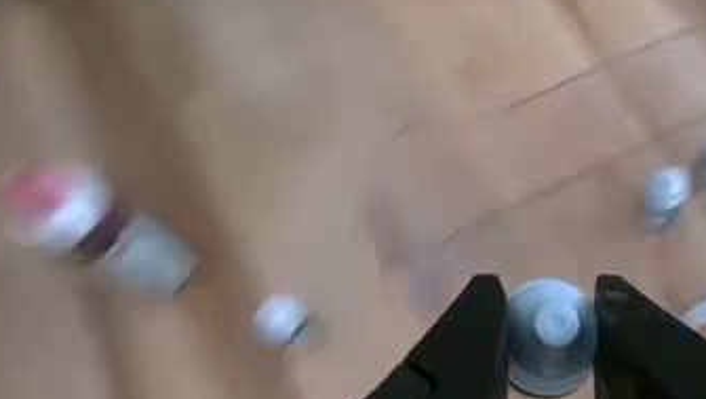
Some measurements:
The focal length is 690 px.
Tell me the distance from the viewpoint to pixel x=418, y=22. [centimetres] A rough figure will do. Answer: 41 centimetres
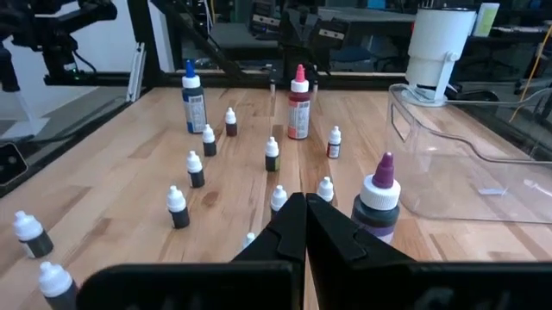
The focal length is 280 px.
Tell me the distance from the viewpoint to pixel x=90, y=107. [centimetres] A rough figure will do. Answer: 57 centimetres
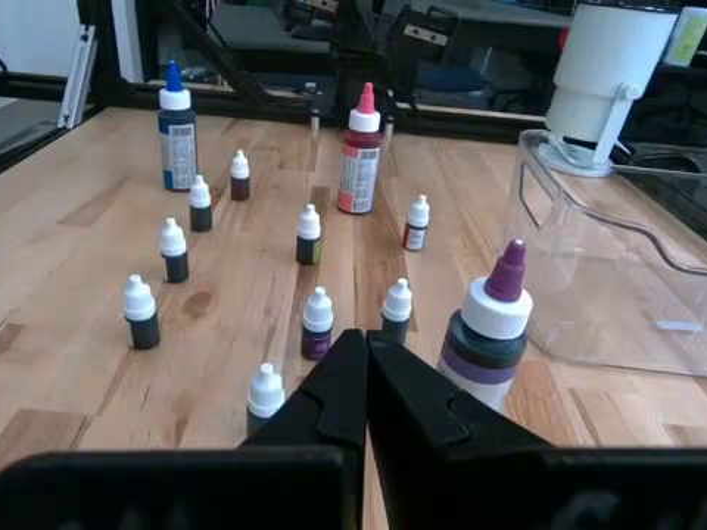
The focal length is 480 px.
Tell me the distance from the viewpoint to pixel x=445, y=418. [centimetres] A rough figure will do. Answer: 7 centimetres
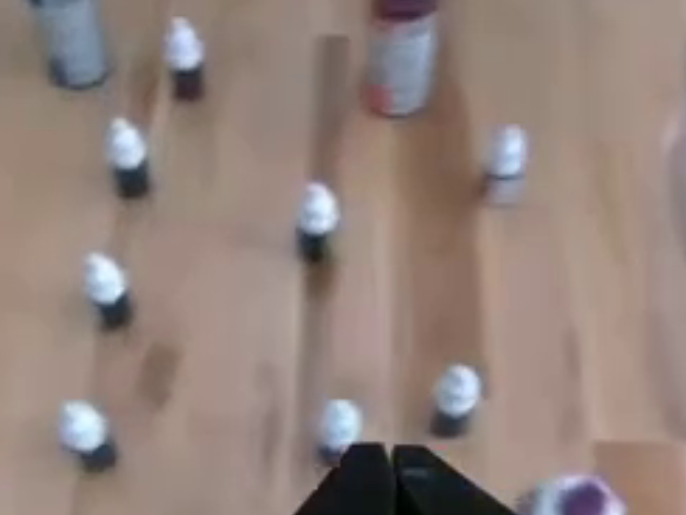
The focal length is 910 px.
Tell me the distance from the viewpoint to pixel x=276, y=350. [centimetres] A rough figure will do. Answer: 42 centimetres
